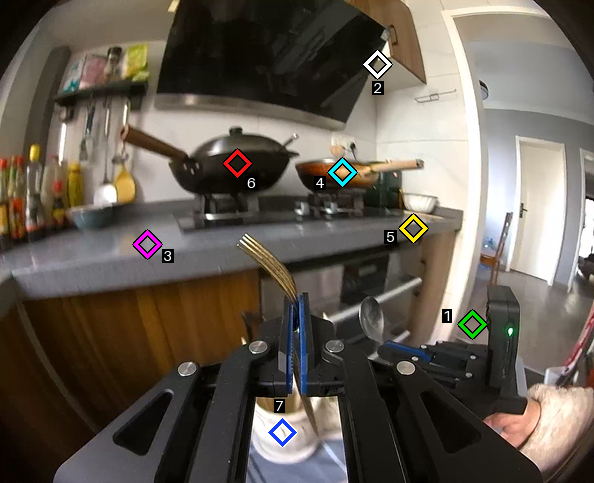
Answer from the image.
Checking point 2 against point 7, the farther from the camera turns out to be point 2.
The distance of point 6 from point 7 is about 0.505 m.
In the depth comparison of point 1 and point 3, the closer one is point 3.
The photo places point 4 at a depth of 0.692 m.
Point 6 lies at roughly 0.483 m from the camera.
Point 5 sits 0.608 m from the camera.
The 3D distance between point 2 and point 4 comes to 0.728 m.
